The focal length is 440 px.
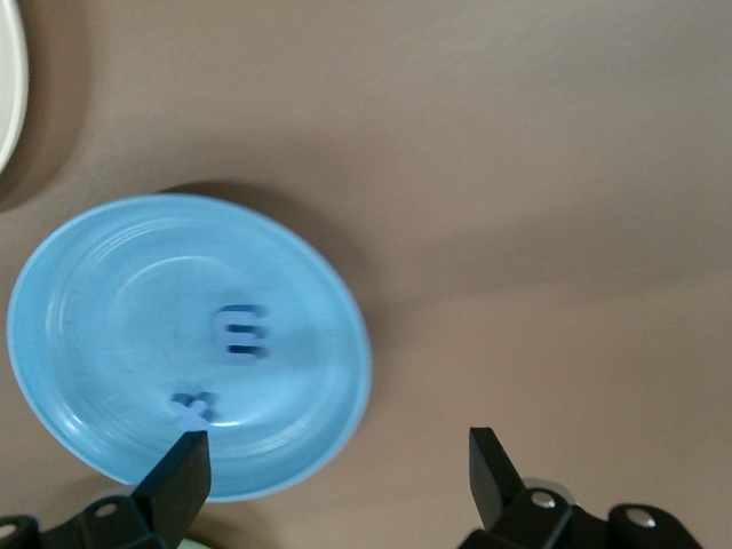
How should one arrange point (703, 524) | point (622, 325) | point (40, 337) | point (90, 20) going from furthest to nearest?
point (703, 524), point (622, 325), point (40, 337), point (90, 20)

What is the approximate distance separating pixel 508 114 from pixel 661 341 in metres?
0.175

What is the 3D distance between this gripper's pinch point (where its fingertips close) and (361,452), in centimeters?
15.2

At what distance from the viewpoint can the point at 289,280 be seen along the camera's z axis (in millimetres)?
249

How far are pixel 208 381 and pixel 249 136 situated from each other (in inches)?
5.88

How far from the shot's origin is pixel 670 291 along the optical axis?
0.867ft

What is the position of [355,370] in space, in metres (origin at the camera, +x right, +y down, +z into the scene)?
(-0.008, 0.055, 0.259)

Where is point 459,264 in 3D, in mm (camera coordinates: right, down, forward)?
(52, -7, 255)

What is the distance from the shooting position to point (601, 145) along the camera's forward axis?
0.762ft

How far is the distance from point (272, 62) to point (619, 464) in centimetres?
34.3

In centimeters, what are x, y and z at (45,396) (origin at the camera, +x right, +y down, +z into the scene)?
(-18.9, 7.0, 25.6)

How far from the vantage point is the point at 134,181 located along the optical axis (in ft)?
0.765

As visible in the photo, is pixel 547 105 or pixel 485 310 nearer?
pixel 547 105

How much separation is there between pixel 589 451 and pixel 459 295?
0.157m

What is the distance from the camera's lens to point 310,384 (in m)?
0.273

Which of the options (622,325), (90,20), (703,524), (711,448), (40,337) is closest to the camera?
(90,20)

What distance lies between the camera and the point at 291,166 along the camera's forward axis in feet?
0.763

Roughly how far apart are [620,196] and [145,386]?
0.987 feet

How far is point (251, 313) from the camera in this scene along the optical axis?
25.5 centimetres

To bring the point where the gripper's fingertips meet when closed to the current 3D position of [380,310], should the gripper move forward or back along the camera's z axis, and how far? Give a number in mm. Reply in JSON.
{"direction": "forward", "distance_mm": 100}

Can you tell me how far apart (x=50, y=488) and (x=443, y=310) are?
11.91 inches

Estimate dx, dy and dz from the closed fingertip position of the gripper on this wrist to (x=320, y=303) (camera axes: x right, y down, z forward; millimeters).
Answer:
(-17, -44, 90)

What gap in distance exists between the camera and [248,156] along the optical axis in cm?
23.0

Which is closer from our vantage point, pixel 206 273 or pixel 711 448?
pixel 206 273

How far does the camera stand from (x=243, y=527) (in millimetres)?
328

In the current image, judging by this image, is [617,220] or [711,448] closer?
[617,220]

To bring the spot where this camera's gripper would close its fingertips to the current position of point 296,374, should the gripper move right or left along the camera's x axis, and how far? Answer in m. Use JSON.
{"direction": "left", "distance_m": 0.033}
